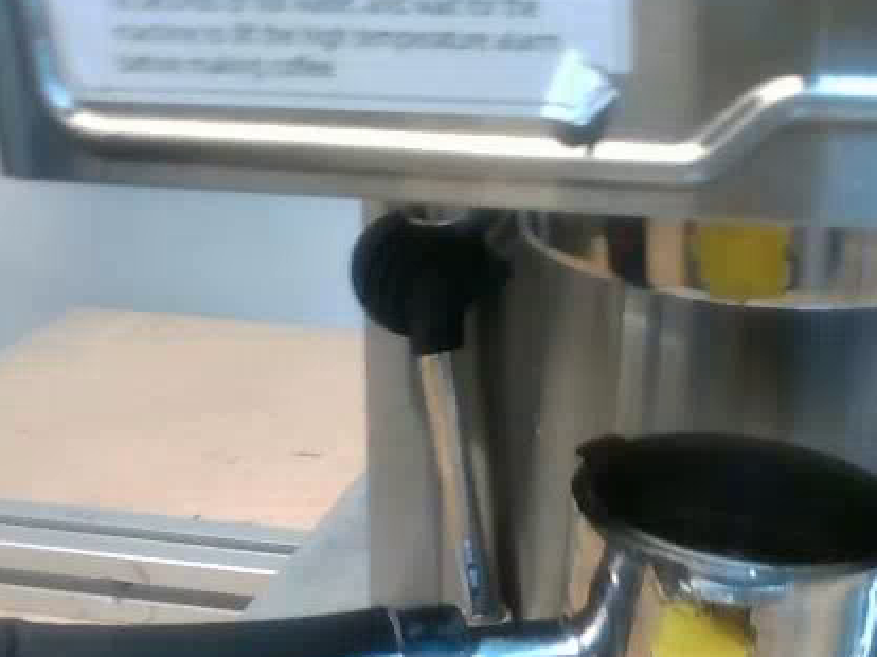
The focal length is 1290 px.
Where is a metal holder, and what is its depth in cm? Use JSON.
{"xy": [746, 609], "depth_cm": 21.1}
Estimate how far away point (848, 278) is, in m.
0.181
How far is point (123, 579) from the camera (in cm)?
46.5
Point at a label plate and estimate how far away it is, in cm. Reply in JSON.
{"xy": [333, 26], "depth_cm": 15.0}
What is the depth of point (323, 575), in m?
0.409
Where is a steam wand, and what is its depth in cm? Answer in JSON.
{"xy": [450, 458], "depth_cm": 29.7}
